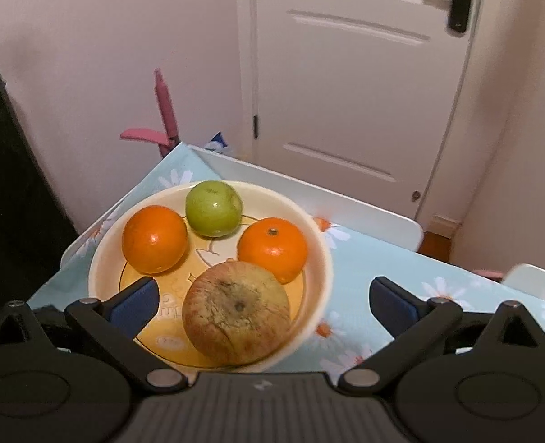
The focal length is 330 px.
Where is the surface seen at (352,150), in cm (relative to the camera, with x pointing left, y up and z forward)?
(-31.6, 27.6, 127.6)

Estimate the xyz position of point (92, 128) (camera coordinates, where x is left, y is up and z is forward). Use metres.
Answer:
(0.450, 0.228, 0.733)

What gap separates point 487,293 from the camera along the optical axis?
27.5 centimetres

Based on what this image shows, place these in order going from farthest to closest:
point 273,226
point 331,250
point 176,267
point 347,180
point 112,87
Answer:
point 347,180, point 112,87, point 331,250, point 176,267, point 273,226

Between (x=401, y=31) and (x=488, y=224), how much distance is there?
2.158 ft

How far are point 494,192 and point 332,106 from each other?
2.166 ft

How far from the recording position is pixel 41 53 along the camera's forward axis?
511mm

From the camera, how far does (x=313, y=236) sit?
287 millimetres

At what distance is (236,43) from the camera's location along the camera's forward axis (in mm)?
1155

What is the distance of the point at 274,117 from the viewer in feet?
4.411

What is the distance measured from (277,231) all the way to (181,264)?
0.313 feet

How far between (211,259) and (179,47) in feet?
2.787

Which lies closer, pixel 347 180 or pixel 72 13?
pixel 72 13

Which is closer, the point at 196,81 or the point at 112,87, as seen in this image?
the point at 112,87

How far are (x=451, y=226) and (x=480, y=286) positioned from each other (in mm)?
1133

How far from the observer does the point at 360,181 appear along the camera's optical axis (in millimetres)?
1362

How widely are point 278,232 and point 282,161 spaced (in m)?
1.251

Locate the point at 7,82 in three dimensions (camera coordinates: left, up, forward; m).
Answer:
(0.520, 0.264, 0.465)

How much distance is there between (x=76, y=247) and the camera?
26.3 cm

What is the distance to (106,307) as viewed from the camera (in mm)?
92

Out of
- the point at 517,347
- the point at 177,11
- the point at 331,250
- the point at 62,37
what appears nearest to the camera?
the point at 517,347

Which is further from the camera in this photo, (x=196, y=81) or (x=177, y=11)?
(x=196, y=81)

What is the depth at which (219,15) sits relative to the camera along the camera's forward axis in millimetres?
990
